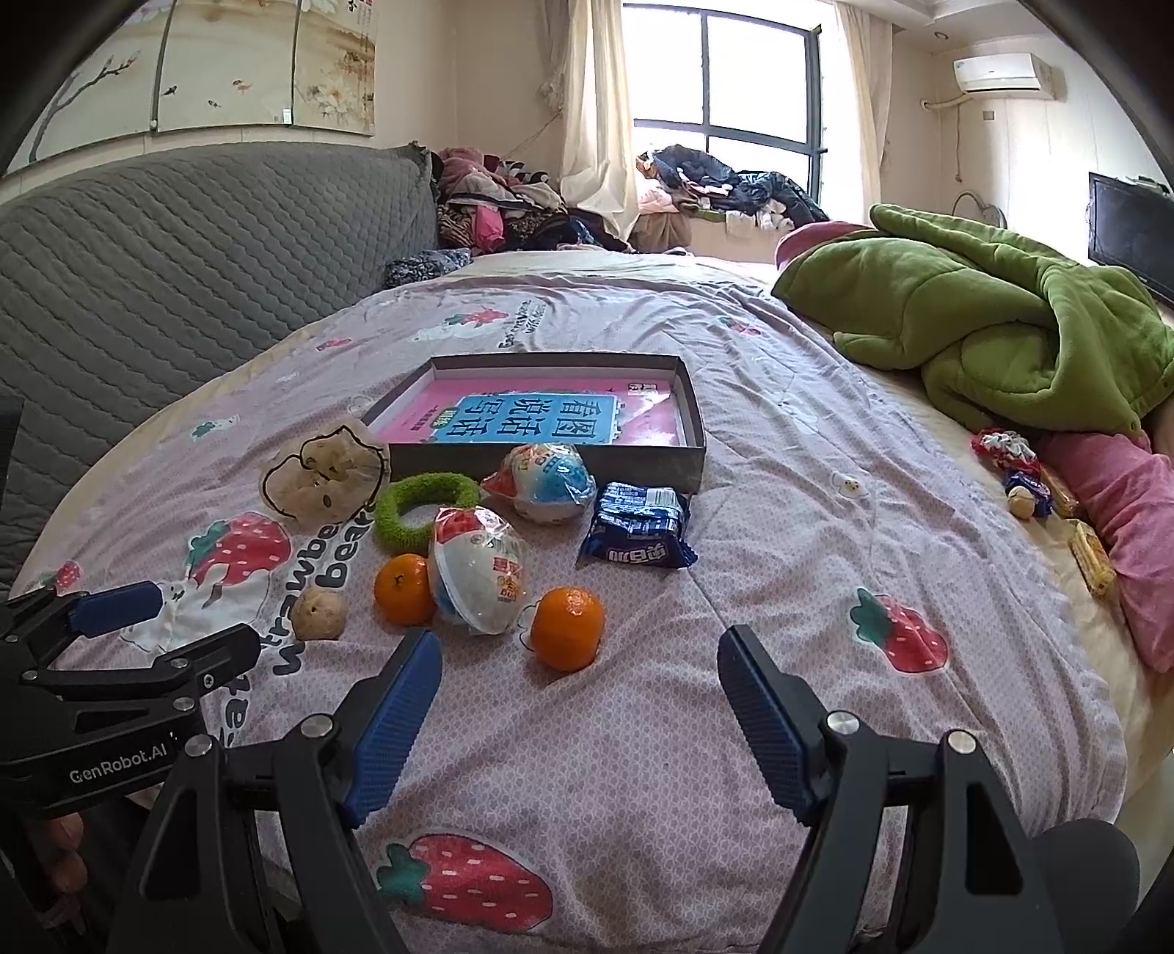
> If every pixel's x is replaced by image width minus x, does the walnut then sit to the left or right of the blue snack packet near (637, 533)?
Right
> Suppose a gust pushed the blue snack packet near (637, 533) leftward in the camera's view. Would that bring it nearer to the walnut side to side?
Yes
> Held at the same distance in front of a wrist camera, which would block more of the view, the cream scrunchie or the walnut?
The cream scrunchie
> Someone mistakenly called the smaller of these two the bigger one. Which did they call bigger, the cream scrunchie or the walnut?
The walnut
